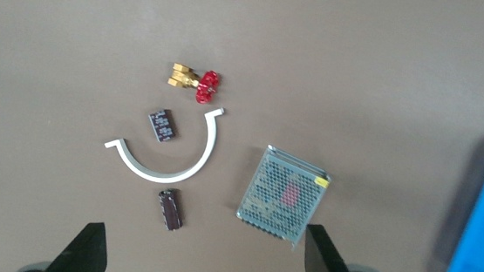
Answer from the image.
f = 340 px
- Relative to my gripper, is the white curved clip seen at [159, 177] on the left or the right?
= left
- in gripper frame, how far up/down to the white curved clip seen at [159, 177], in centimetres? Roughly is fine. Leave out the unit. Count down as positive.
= 7
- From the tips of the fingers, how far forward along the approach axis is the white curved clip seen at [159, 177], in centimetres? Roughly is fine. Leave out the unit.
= 38
